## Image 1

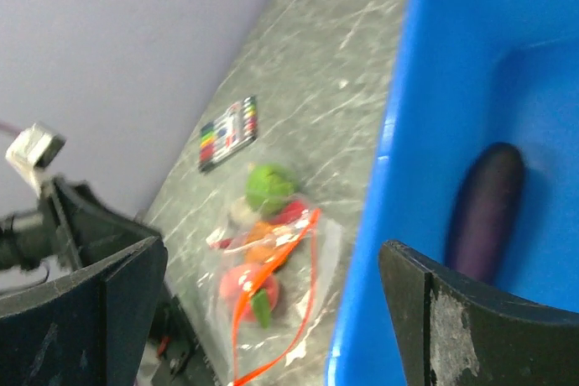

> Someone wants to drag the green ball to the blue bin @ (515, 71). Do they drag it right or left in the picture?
right
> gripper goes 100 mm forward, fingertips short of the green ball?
yes
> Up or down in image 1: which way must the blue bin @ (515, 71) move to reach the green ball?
down
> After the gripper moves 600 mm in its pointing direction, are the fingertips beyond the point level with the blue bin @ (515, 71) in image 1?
yes
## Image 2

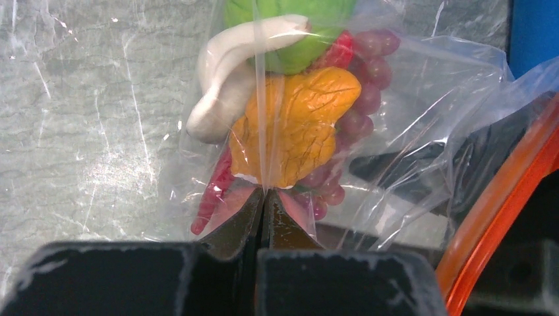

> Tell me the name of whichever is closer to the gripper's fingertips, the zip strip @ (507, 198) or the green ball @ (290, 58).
the green ball
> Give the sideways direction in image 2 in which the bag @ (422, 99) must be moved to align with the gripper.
left
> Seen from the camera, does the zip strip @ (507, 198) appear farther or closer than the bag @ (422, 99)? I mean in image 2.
closer
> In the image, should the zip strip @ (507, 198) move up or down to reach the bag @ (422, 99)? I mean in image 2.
up
